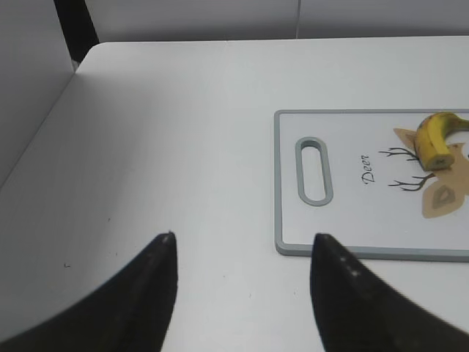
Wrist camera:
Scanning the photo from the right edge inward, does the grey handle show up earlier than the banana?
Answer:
No
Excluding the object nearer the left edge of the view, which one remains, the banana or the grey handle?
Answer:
The banana
